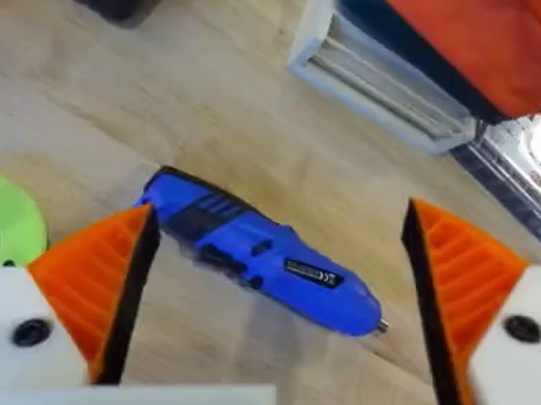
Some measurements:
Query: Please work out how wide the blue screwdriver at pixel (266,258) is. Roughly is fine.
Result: 50 mm
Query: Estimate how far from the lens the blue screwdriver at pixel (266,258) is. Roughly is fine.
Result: 351 mm
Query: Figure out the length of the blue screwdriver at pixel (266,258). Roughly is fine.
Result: 202 mm
